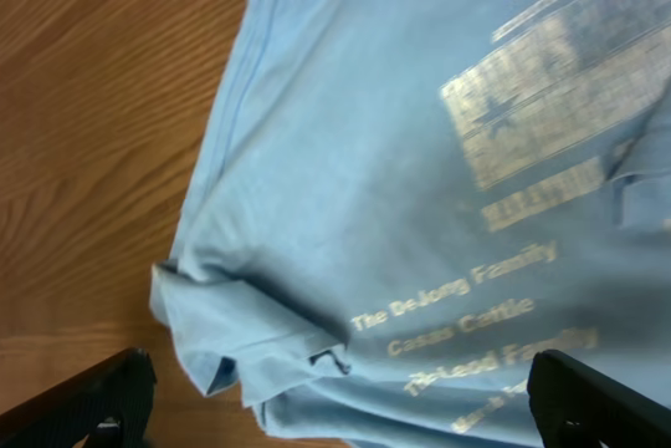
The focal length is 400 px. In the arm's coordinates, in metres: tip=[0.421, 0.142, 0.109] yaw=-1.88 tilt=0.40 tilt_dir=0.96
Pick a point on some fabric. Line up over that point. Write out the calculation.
Fabric: at (461, 212)
Going straight down, the gripper lands at: (431, 225)
Offset right in the image ≈ 0.013 m
Offset up in the image ≈ 0.008 m
Image right, in the arm's axes = (cos(yaw), sin(yaw)) = (cos(-1.88), sin(-1.88)) = (-0.304, -0.953)
Image up, in the arm's axes = (-sin(yaw), cos(yaw)) = (0.953, -0.304)
Move = offset right × image right + offset up × image up = 0.013 × (-0.304, -0.953) + 0.008 × (0.953, -0.304) = (0.004, -0.015) m
New position = tip + move = (0.421, 0.142) + (0.004, -0.015) = (0.425, 0.127) m
Distance to move = √(0.004² + (-0.015)²) = 0.016 m
Lined up before the move (within 0.02 m)? 0.016 < 0.02, so yes
